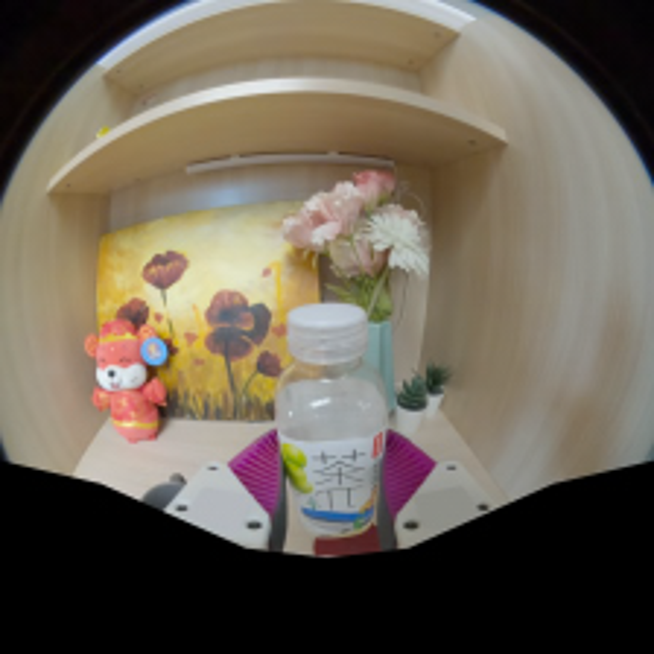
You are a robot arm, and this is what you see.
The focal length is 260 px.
How far off is the spot at pixel x=389, y=243 from whoever took this picture, in millimetres? Roughly is fine. Number only.

289

Guess how far the spot at pixel x=188, y=159 is from the lens. Answer in millimetres. Roughly is fine. Number only.

332

Depth comparison between the spot at pixel x=264, y=188 and the spot at pixel x=398, y=313: which is farther?

spot at pixel x=398, y=313

